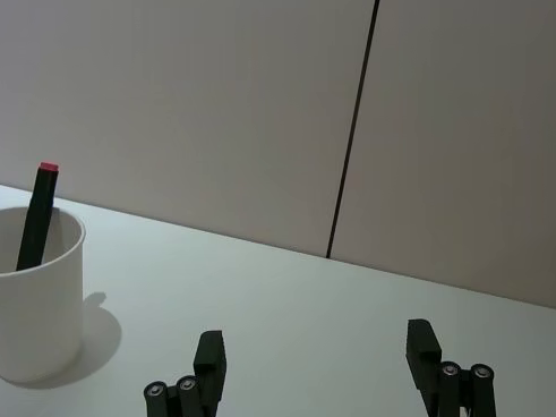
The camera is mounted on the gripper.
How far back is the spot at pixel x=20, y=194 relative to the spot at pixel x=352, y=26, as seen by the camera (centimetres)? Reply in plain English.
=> by 18.6 cm
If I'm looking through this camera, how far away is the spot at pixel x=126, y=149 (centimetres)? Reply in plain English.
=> I'd say 53.2 cm.
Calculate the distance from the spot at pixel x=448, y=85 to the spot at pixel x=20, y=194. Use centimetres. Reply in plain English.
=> Close to 53.1 cm.
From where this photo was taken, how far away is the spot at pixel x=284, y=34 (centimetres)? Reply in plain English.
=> Its depth is about 42.4 cm.
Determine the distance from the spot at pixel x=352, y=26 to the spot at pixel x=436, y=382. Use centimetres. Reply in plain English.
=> approx 34.3 cm
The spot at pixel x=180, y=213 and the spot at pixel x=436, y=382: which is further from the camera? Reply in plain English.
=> The farther one is the spot at pixel x=180, y=213.
